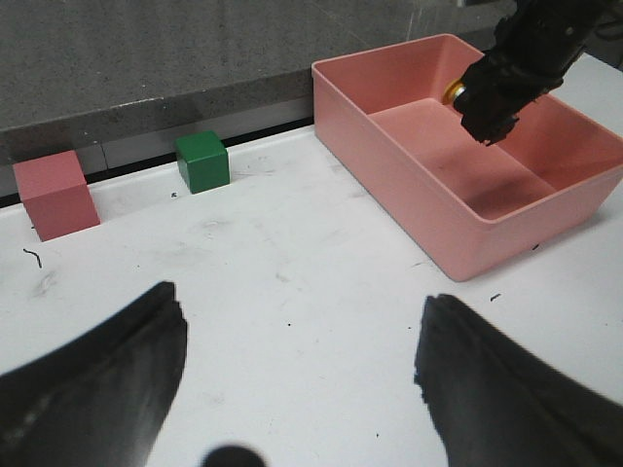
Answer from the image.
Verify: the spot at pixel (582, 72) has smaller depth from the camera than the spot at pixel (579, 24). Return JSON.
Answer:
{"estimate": false}
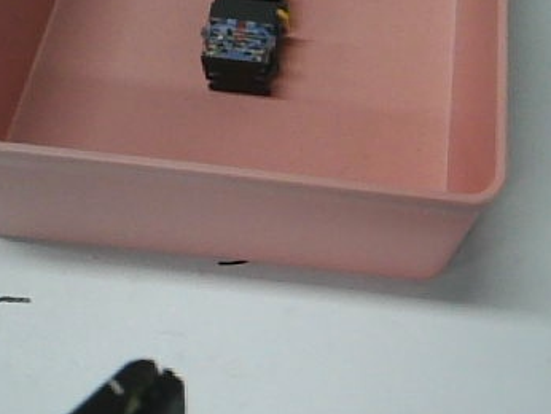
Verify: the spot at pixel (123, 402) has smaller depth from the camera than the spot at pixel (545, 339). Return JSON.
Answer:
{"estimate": true}
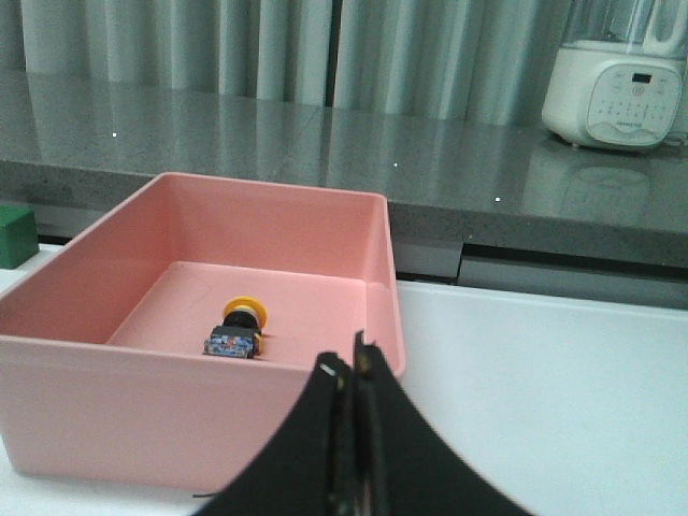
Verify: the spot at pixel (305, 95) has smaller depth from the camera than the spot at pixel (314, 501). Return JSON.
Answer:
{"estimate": false}
